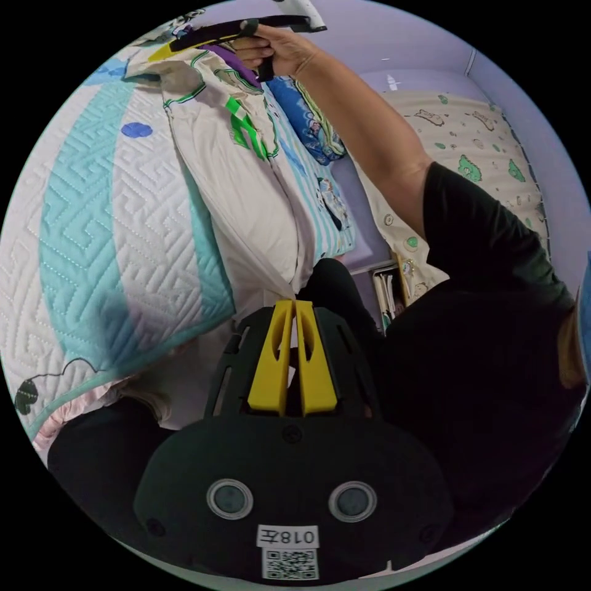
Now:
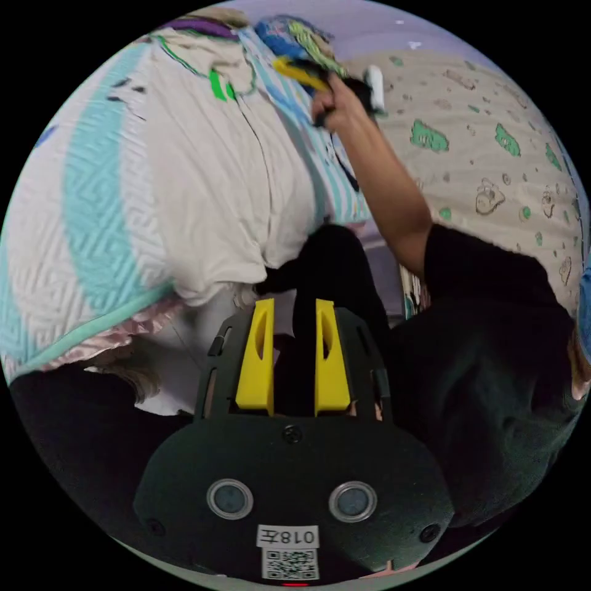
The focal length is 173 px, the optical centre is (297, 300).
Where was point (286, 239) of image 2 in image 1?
[302, 273]
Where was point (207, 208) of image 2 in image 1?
[271, 251]
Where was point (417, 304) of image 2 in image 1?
[393, 319]
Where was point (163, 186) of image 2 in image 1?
[251, 233]
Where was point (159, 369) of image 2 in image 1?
[169, 393]
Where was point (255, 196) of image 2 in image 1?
[291, 243]
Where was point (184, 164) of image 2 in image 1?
[260, 217]
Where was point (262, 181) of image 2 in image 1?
[293, 232]
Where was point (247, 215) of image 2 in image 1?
[287, 256]
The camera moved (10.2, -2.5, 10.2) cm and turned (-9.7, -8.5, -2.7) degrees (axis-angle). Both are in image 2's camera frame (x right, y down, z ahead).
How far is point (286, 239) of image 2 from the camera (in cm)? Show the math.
Match in image 1: (302, 273)
Lens distortion: small
Without the rotation = (302, 273) rotated by (9.7, 8.5, 2.7) degrees = (331, 242)
Disparity in x = 331 - 286 = 45 px
Pixels from centre = 331 - 297 = 34 px
Depth = (focal length * move right - pixels from centre * move ahead) / disparity = (173 * 10.2 - 34 * 10.2) / 45 = (1764.6 - 346.8) / 45 = 1417.8 / 45 = 31.5 cm
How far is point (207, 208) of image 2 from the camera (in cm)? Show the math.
Match in image 1: (271, 251)
Lens distortion: too large to triangulate
Depth ≈ 16.2 cm
